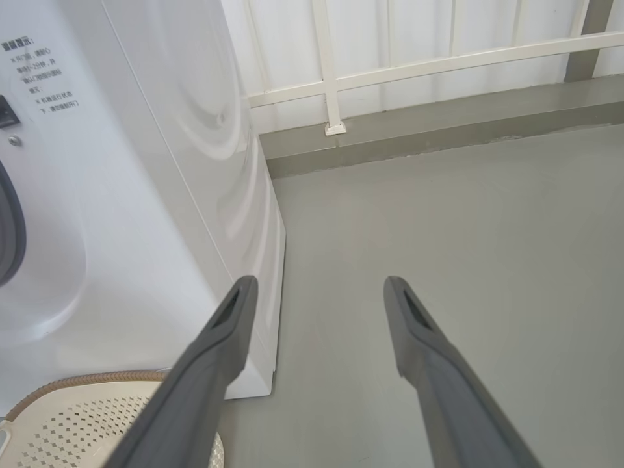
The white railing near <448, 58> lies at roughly 91.7 cm from the camera.
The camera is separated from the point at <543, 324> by 48.8 cm.
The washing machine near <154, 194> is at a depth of 24.8 cm.
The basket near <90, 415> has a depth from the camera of 44.9 cm.
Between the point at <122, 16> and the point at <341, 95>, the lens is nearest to the point at <122, 16>.
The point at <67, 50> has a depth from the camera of 18.5 cm.
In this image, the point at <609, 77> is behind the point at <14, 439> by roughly 58.6 cm.
